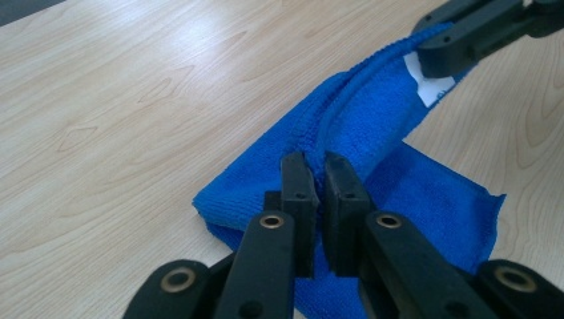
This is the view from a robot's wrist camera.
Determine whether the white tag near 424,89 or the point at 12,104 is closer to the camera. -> the white tag near 424,89
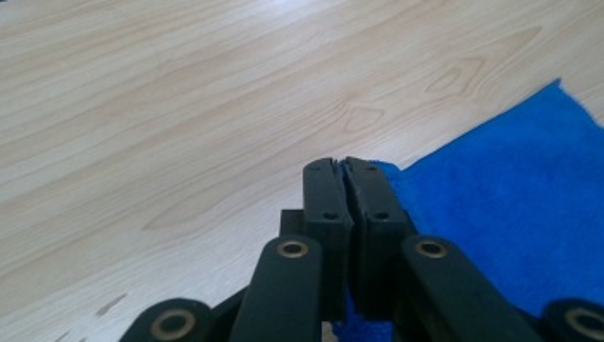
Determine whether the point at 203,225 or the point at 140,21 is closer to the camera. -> the point at 203,225
